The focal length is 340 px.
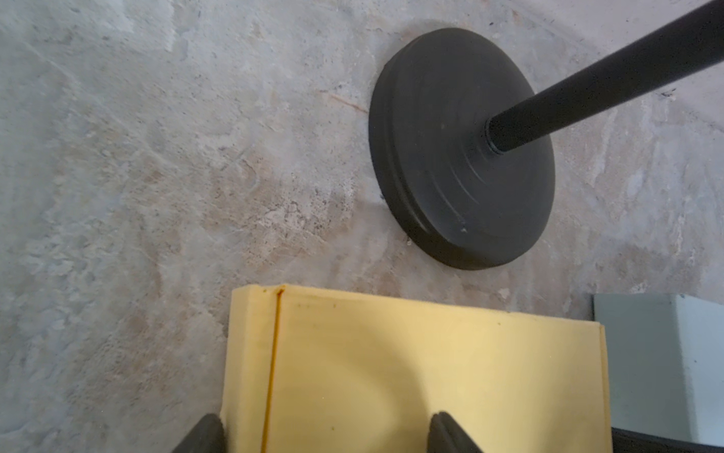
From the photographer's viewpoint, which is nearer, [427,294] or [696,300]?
[427,294]

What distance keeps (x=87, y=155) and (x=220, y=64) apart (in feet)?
0.19

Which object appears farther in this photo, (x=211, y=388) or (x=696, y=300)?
(x=696, y=300)

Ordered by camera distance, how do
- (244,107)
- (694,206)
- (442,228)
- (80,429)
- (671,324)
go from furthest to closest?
(694,206), (671,324), (442,228), (244,107), (80,429)

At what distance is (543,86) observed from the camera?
0.798 feet

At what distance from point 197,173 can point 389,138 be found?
80 mm

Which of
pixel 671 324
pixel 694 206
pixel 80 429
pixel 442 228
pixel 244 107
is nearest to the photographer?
pixel 80 429

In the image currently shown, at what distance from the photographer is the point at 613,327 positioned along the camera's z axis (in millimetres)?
216

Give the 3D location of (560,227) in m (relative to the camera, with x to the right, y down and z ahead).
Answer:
(0.121, 0.001, 0.227)

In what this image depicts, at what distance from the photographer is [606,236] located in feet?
0.83

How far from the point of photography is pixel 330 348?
8.7 cm

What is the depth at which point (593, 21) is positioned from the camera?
0.29 meters

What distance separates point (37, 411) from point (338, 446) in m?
0.09

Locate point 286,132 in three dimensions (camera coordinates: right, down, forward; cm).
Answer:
(-3.2, -3.6, 13.9)

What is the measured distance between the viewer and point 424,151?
0.15 meters

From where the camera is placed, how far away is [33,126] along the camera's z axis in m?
0.10

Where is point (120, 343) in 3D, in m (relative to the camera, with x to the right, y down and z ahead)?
(-0.075, 0.034, 0.099)

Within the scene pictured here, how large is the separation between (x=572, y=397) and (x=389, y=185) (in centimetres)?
10.3

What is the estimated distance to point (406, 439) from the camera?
0.10 metres

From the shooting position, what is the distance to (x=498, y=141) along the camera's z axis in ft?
0.55

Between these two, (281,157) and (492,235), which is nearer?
(281,157)

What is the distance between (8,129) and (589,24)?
0.36 metres

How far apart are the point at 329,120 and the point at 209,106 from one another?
0.05m
